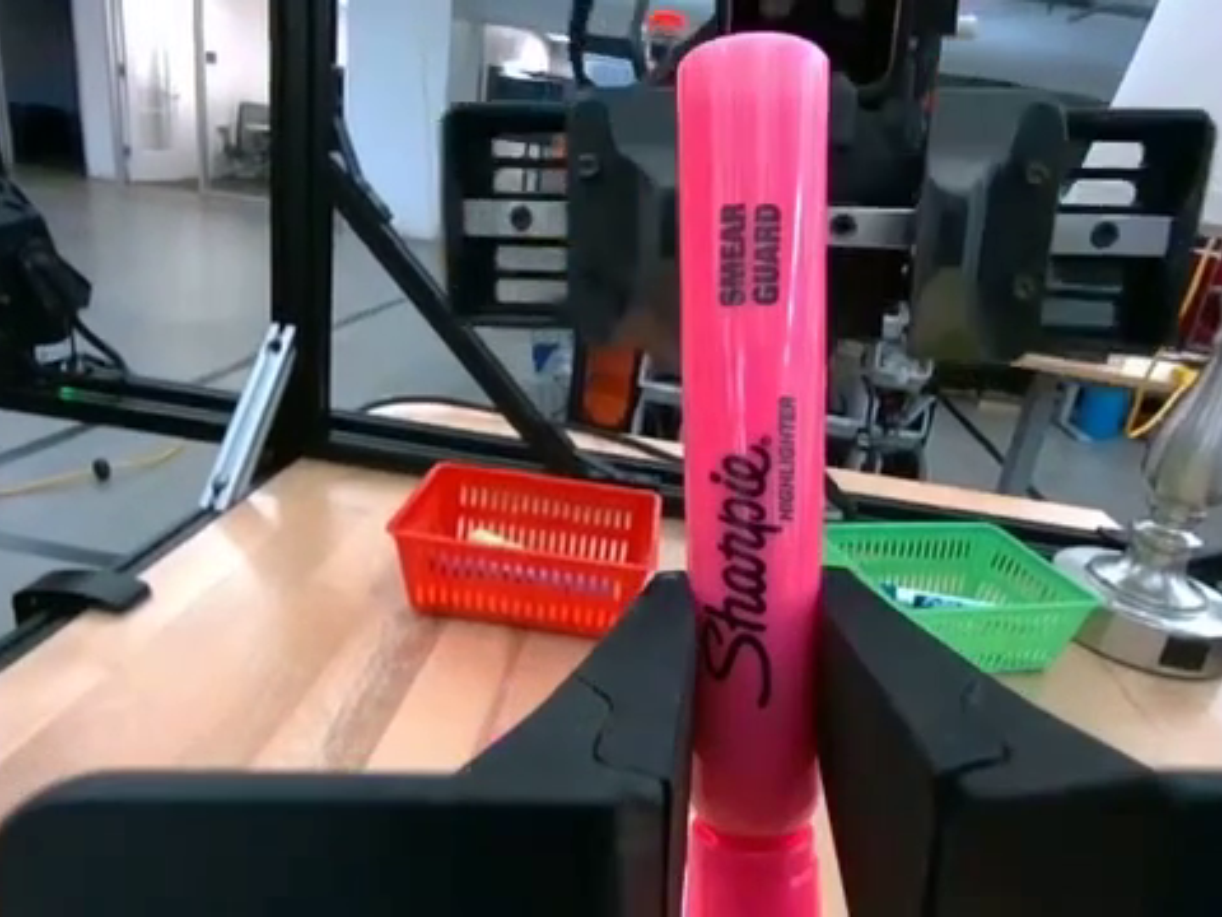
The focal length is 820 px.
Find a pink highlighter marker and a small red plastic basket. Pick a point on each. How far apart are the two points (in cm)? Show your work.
Pink highlighter marker: at (752, 80), depth: about 8.9 cm
Small red plastic basket: at (487, 546), depth: about 45.7 cm
Offset in the image plane: about 13.7 cm
Depth offset = 45.7 - 8.9 = 36.8 cm
Distance = sqrt(offset in the image plane^2 + depth offset^2) = sqrt(13.7^2 + 36.8^2) = 39.3 cm
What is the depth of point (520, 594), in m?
0.468
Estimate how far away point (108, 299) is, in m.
3.535
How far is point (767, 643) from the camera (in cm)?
9.3
